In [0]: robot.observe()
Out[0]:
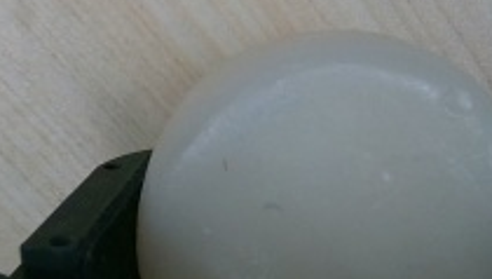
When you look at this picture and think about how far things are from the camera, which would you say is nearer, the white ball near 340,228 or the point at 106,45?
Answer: the white ball near 340,228
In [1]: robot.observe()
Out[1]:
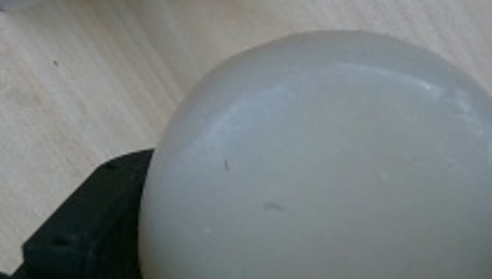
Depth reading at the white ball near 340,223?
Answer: 0.072 m
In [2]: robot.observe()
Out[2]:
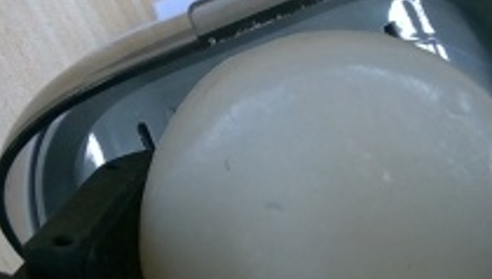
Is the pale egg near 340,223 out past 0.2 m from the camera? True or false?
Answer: false
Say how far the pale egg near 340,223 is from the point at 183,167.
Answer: 0.024 m
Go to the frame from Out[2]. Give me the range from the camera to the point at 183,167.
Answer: 0.074 m
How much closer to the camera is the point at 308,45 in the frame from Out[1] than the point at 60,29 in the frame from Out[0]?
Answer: 0.034 m
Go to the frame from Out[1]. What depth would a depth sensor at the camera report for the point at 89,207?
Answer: 0.076 m
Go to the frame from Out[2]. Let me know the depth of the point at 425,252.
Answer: 0.073 m
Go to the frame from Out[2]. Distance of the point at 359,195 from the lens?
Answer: 0.072 m
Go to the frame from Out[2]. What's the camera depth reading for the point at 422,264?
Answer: 0.073 m
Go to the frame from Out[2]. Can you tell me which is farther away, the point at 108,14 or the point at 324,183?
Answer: the point at 108,14
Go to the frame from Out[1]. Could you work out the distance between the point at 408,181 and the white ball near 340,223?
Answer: 0.011 m
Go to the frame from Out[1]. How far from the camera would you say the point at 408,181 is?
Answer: 0.071 m
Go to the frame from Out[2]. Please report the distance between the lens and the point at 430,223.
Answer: 0.072 m
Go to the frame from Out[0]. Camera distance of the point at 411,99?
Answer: 0.069 m
